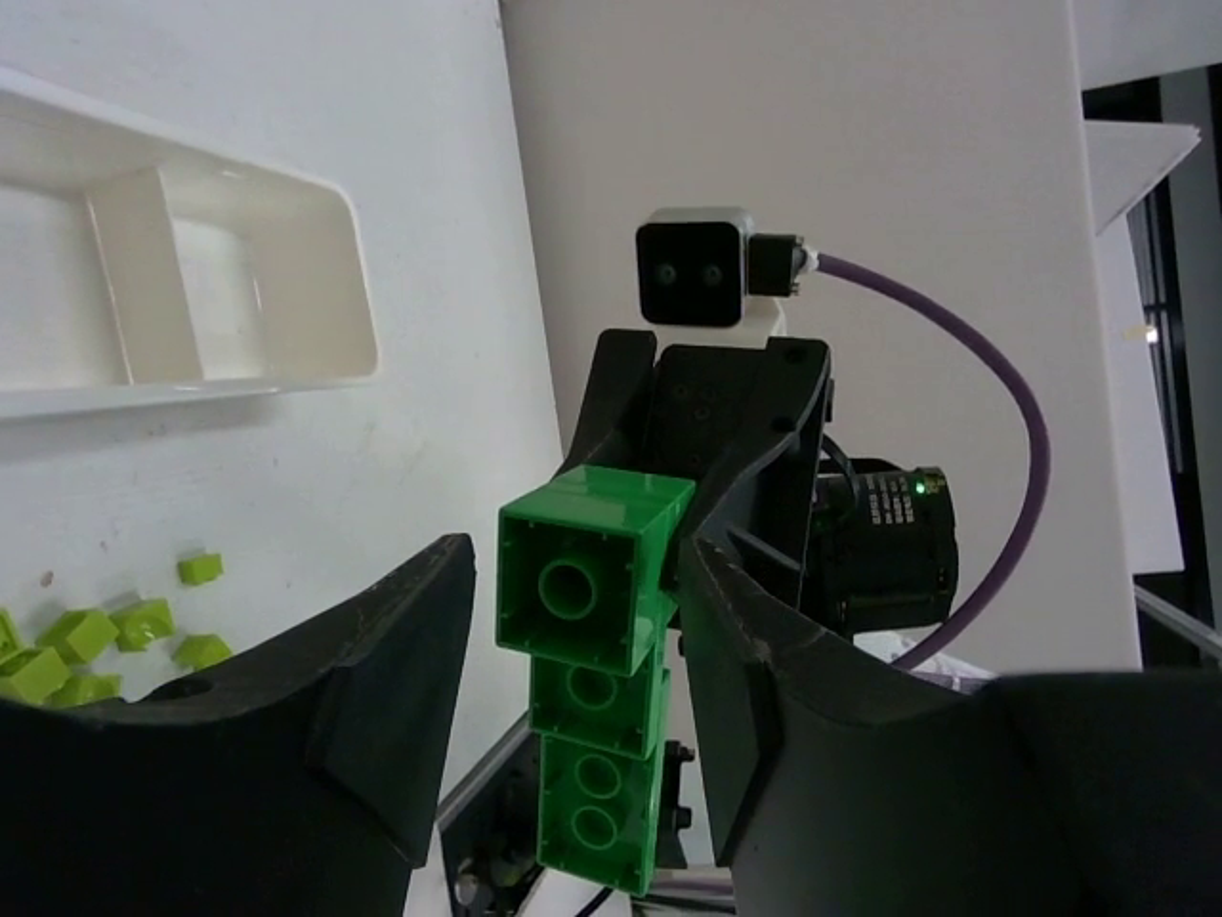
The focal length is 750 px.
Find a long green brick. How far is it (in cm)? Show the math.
Position in the image: (592, 707)
Edges: (532, 693), (662, 698)
Size in the image = sqrt((662 - 532)**2 + (698 - 693)**2) = 130 px
Actual size ~ 3.3 cm
Depth = focal length * actual size / size in the image = 750 * 3.3 / 130 = 19.0 cm
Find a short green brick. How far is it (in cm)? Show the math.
Position in the image: (83, 631)
Edges: (60, 618), (96, 655)
Size in the image = sqrt((96 - 60)**2 + (655 - 618)**2) = 52 px
Actual size ~ 1.8 cm
Depth = focal length * actual size / size in the image = 750 * 1.8 / 52 = 26.0 cm
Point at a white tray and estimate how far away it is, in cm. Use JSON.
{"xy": [176, 272], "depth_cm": 28.5}
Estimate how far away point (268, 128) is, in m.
0.406
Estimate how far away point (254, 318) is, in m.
0.376
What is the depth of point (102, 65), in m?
0.311
